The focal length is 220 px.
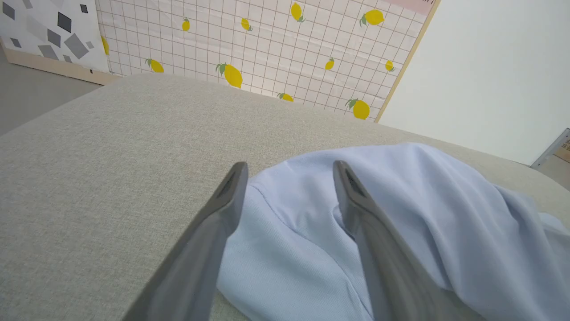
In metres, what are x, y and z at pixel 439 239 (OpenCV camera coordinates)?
(0.130, 0.074, 0.177)

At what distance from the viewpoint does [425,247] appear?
18.1 centimetres

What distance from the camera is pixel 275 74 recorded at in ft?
3.024

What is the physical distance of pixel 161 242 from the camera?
0.575ft

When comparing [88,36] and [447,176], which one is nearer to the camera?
[447,176]

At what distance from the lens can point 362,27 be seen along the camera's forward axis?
799 mm

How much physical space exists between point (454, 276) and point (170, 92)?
1.480ft

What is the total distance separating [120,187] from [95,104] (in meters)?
0.192

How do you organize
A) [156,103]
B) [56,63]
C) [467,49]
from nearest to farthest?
[156,103] → [467,49] → [56,63]

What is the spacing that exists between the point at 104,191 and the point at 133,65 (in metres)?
0.988

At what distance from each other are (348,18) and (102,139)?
0.846 metres

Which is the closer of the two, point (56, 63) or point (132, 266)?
point (132, 266)

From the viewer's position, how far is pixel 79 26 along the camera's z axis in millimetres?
854

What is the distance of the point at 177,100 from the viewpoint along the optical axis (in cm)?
35.6

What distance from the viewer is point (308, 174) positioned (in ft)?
0.691

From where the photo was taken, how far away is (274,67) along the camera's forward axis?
0.907 meters

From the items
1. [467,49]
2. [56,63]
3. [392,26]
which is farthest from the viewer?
[56,63]

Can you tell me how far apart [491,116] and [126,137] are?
4.549ft

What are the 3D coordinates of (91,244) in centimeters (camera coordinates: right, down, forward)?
(-15.2, 7.3, 16.3)

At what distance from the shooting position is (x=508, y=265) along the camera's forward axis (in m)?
0.168

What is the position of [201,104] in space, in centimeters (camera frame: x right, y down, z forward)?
(-13.7, -7.9, 35.8)

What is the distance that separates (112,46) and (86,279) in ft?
3.605

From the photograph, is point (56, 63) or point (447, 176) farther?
point (56, 63)
